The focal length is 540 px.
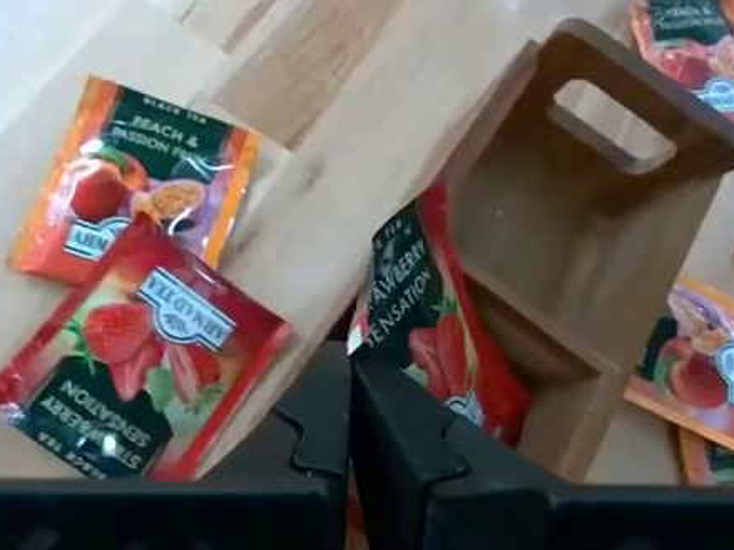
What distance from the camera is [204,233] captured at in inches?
7.30

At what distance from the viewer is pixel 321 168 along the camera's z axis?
0.680ft

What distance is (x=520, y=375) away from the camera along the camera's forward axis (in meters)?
0.172

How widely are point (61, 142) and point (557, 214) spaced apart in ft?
0.607

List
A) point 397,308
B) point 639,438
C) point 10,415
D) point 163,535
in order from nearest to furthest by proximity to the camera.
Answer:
point 163,535 < point 397,308 < point 10,415 < point 639,438

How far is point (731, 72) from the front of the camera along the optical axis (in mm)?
269

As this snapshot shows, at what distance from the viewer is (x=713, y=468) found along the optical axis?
0.695ft

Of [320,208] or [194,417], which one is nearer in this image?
[194,417]

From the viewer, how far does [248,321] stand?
0.589 feet

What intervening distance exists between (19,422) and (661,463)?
0.222m

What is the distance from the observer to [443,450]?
0.066 m

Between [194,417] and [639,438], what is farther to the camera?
[639,438]

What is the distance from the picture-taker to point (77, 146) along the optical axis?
18.1 cm

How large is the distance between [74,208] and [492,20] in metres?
0.193

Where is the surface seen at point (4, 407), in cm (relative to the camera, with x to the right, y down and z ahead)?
(-10.9, 4.0, 15.0)

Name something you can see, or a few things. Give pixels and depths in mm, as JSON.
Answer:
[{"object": "sachet", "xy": [428, 333], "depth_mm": 134}, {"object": "wooden box", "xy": [570, 308], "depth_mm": 195}]

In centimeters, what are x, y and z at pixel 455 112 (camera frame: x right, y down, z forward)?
(3.6, -6.7, 23.0)

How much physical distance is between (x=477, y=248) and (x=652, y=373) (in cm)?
7.9
